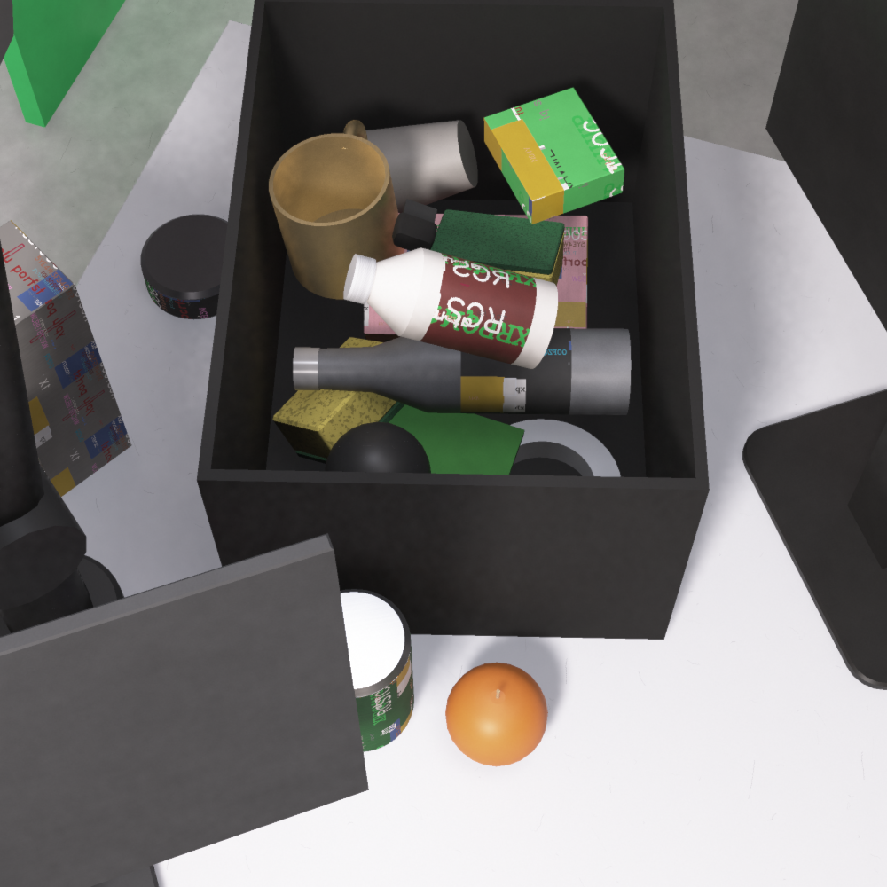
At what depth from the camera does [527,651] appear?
108.1 cm

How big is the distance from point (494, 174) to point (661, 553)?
419mm

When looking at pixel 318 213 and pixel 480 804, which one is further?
pixel 318 213

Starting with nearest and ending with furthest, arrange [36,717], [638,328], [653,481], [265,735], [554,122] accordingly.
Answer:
1. [36,717]
2. [265,735]
3. [653,481]
4. [554,122]
5. [638,328]

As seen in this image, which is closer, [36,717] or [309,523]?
[36,717]

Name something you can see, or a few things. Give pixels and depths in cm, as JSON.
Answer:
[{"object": "mug", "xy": [333, 194], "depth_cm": 113.1}]

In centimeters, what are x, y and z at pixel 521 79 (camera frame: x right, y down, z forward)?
(5.9, -27.5, 116.1)

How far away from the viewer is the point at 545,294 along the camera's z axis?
3.264 ft

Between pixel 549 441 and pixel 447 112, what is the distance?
0.894 feet

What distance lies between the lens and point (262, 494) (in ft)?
3.00

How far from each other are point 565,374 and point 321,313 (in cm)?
26.5

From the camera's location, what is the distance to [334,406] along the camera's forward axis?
3.529ft

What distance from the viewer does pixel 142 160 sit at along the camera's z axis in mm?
2254

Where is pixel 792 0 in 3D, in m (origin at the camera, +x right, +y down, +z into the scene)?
(0.549, -0.697, 2.415)

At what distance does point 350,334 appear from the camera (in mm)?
1215

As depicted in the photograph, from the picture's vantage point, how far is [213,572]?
0.61 meters

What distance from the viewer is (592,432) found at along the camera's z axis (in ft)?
3.83

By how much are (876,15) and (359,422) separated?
0.43 m
